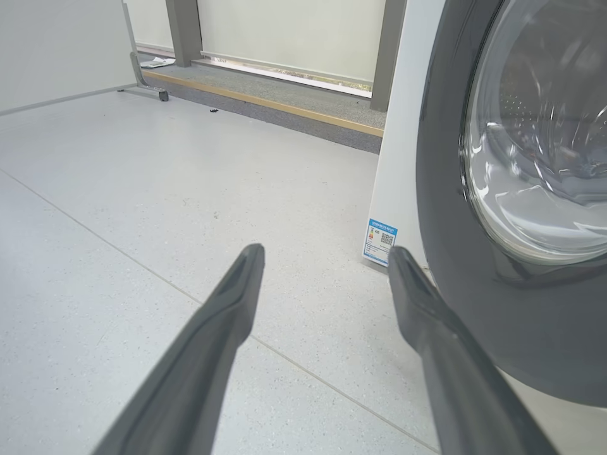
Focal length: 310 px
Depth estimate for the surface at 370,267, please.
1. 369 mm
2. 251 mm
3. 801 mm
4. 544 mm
3.
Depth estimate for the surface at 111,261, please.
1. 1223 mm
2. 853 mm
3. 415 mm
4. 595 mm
2.
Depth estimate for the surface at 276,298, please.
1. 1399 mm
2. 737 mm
2.
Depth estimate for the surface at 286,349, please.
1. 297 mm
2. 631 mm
2.
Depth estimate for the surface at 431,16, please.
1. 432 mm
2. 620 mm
1.
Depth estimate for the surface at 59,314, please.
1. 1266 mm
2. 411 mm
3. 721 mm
3.
